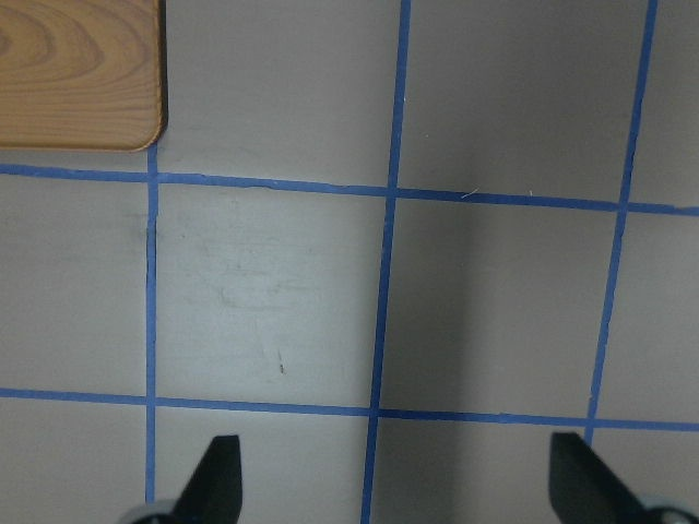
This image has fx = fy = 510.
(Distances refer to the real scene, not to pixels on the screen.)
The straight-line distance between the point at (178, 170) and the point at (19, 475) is 383 mm.
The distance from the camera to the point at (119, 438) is 550 mm.
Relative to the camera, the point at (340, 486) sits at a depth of 565 mm.
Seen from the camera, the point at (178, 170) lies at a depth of 508 mm.
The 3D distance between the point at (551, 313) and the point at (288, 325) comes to 280 mm.
